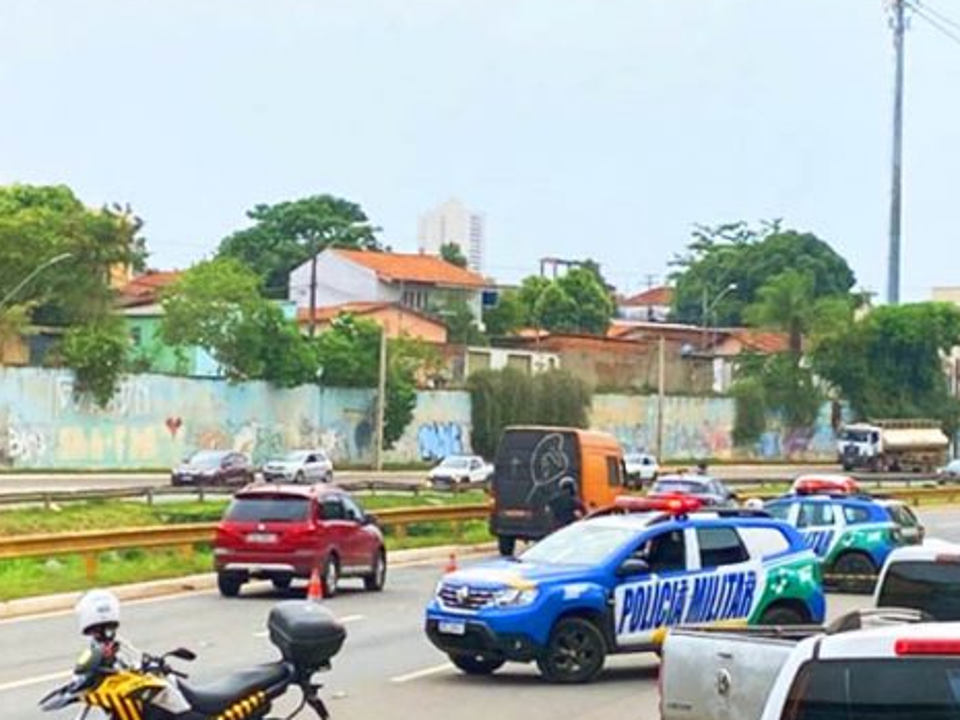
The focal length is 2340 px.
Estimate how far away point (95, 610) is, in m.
13.734
